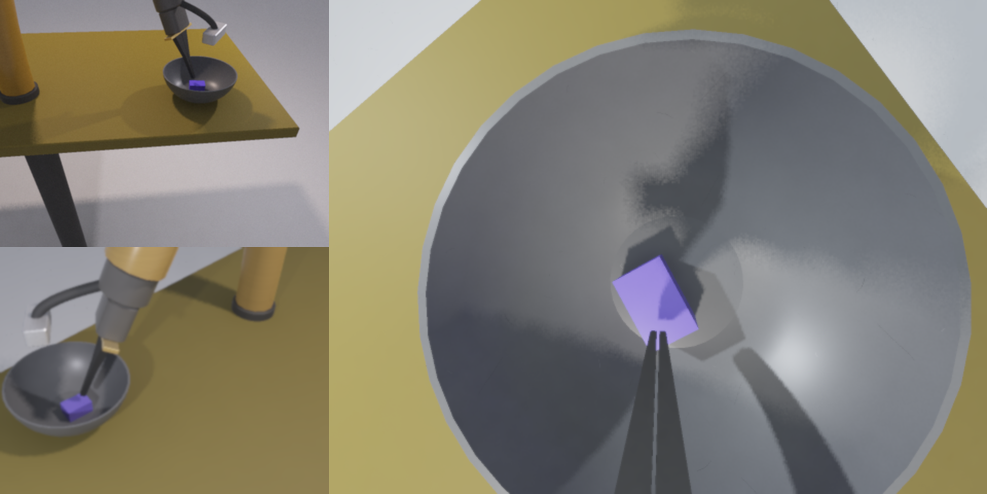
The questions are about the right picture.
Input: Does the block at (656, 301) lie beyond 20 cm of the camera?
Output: Nope.
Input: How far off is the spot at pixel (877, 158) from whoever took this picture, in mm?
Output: The camera is 89 mm from the spot at pixel (877, 158).
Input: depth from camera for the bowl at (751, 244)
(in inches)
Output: About 5.5 in from the camera.
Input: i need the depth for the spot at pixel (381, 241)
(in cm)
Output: The camera is 16.0 cm from the spot at pixel (381, 241).
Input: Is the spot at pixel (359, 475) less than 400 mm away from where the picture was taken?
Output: Yep.
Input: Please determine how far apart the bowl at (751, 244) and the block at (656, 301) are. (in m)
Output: My estimate is 0.059 m.
